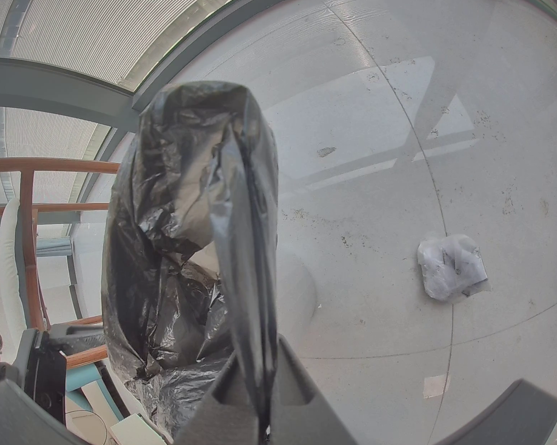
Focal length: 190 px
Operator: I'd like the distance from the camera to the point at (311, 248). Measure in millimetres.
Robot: The point at (311, 248) sits about 340 millimetres away.
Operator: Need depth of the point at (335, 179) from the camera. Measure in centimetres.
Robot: Looks like 32.3 centimetres.
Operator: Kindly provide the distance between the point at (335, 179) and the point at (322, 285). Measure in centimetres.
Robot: Just about 19.4 centimetres.
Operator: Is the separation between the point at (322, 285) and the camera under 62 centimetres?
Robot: Yes.
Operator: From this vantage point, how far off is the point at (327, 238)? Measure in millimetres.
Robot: It's about 330 millimetres away.
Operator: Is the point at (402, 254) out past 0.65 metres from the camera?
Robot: No.
